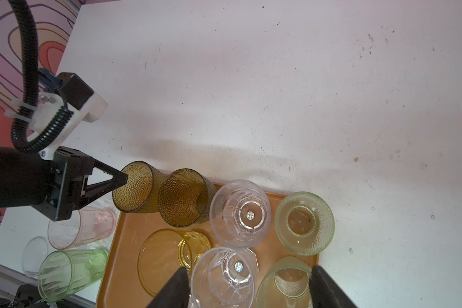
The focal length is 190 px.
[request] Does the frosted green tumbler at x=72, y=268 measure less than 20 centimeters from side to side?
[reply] Yes
